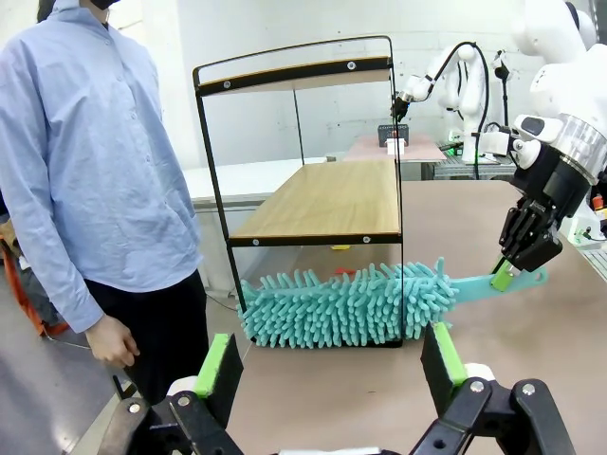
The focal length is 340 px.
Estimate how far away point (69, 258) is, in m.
0.49
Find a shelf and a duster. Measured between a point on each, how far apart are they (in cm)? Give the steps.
Shelf: at (322, 194), depth ~ 50.3 cm
Duster: at (346, 305), depth ~ 39.5 cm
Offset in the image plane ~ 14.8 cm
Depth offset = 50.3 - 39.5 = 10.8 cm
Straight-line distance = sqrt(offset in the image plane**2 + depth offset**2) = sqrt(14.8**2 + 10.8**2) = 18.3 cm
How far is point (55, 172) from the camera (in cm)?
45.8
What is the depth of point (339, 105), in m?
3.30
